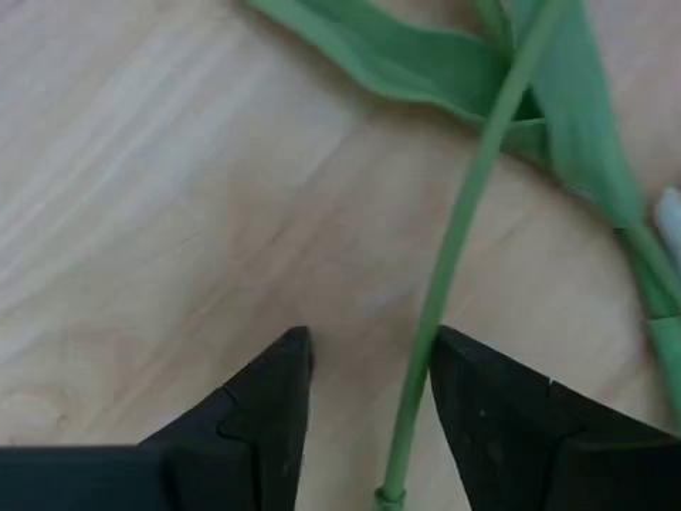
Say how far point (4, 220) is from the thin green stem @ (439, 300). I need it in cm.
9.5 cm.
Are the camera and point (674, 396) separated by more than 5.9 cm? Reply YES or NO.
YES.
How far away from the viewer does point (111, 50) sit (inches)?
3.7 in.
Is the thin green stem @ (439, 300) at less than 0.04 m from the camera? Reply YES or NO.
NO.
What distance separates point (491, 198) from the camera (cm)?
11.0 cm.
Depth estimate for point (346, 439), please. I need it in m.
0.109 m.
